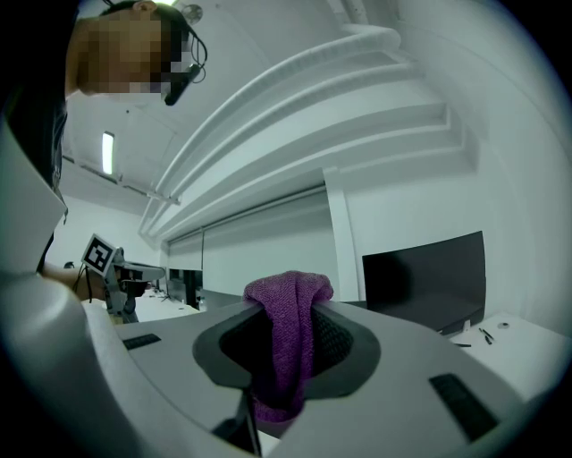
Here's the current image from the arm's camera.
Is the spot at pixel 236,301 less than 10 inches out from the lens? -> No
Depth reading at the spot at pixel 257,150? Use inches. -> Roughly 40 inches from the viewpoint.
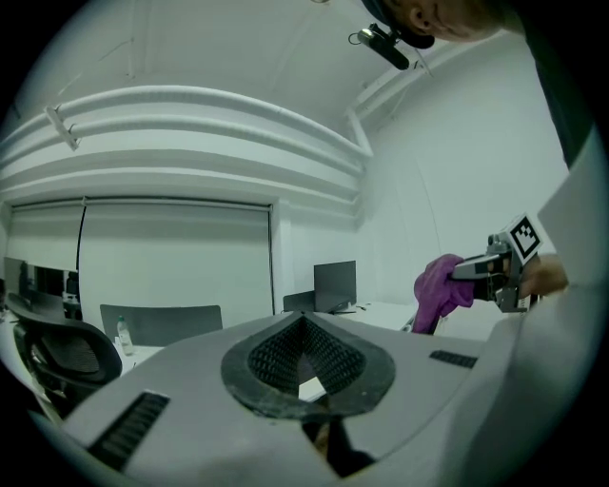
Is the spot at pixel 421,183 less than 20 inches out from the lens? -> No
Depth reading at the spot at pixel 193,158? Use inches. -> Roughly 32 inches from the viewpoint.
